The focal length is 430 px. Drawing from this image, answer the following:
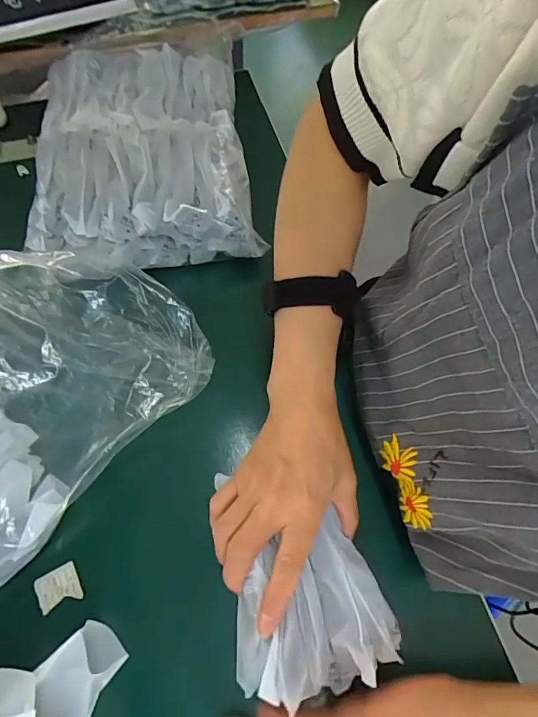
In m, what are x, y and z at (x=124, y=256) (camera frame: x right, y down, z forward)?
(-0.137, -0.098, 0.412)

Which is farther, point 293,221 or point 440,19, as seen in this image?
point 293,221

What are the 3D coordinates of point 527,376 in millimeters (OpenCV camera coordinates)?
(117, 8, 195)

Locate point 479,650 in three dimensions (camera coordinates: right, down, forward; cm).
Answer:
(16.4, 22.6, 33.6)

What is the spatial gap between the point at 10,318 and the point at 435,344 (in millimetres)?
294

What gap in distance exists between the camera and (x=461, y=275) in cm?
21.6

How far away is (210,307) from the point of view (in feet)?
1.653

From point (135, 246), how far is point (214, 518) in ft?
0.845

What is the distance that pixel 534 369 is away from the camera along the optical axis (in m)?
0.192

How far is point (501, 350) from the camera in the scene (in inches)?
8.13

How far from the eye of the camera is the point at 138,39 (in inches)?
19.26

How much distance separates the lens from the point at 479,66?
197mm

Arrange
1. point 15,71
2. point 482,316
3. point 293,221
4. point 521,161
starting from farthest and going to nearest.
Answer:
point 15,71
point 293,221
point 482,316
point 521,161

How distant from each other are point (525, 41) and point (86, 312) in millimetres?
303

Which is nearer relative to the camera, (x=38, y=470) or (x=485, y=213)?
(x=485, y=213)

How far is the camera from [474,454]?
259mm

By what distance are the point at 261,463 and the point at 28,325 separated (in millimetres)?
200

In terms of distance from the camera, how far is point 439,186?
25.9 cm

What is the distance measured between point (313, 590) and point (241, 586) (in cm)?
5.1

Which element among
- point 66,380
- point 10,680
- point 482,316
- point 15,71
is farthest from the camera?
point 15,71

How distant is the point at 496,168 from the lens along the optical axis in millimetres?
202

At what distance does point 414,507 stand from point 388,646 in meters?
0.088

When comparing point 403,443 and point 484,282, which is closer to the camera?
point 484,282
